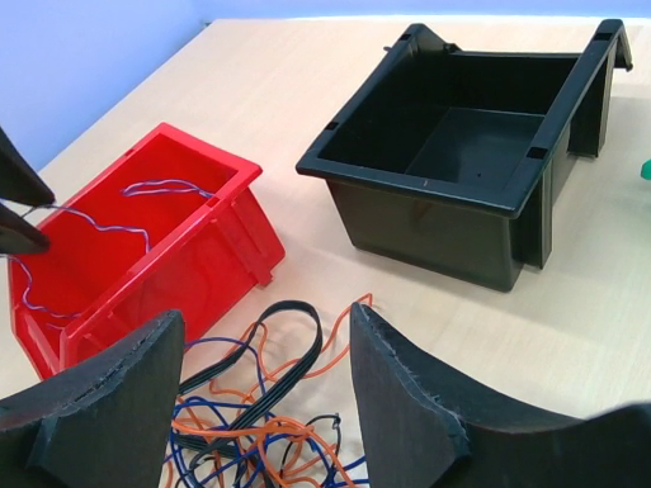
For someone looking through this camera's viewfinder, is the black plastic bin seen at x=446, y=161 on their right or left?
Right

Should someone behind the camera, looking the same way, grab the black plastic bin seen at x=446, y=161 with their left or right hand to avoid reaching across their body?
Right

